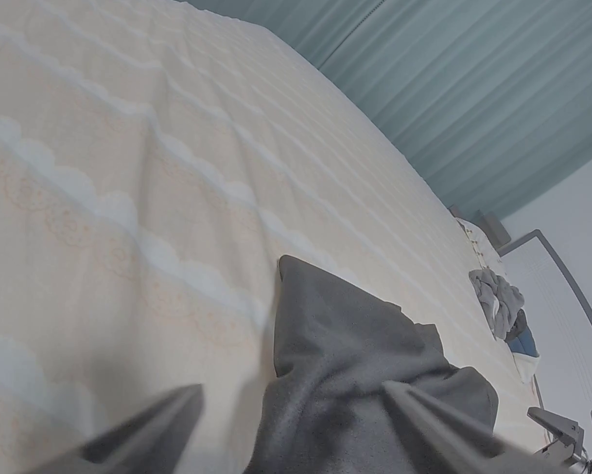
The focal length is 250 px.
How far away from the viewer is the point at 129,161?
125 millimetres

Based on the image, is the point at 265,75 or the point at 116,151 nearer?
the point at 116,151

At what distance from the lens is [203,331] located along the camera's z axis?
0.105 metres

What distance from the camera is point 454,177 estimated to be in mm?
1567

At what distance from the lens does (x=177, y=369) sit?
8.8 cm

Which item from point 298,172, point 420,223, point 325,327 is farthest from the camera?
point 420,223

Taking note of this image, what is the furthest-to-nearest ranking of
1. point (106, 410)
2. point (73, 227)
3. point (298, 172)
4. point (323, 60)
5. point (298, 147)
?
point (323, 60)
point (298, 147)
point (298, 172)
point (73, 227)
point (106, 410)

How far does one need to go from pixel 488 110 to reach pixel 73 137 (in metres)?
1.863

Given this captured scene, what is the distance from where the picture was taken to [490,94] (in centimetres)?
118.1

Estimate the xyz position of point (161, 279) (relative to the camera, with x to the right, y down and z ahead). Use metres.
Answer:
(-0.062, 0.019, 0.106)

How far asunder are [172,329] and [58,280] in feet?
0.166

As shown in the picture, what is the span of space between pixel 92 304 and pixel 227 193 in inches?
4.38

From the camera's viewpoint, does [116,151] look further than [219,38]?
No

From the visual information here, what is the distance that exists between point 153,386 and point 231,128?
8.44 inches

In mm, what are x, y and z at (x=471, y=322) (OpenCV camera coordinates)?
(370, 170, 446)

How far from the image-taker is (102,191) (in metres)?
0.105

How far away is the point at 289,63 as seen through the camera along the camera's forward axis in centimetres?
70.1

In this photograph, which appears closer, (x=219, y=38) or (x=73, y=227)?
(x=73, y=227)

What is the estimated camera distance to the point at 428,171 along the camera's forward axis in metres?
1.577

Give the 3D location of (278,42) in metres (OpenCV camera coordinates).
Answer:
(-0.066, -0.807, 0.912)

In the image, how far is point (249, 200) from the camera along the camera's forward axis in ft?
0.594

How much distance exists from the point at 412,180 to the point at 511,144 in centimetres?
114.5
